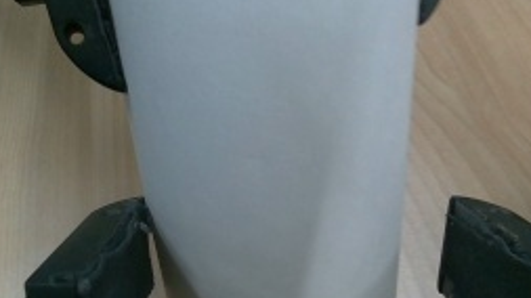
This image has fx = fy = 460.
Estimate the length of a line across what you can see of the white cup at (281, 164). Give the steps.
Actual size ≈ 5.0 cm
Opposite edges: (139, 164), (406, 164)
Size in pixels = 406 - 139 = 267 px
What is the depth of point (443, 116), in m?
0.21
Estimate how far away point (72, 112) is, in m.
0.23
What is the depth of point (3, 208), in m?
0.20
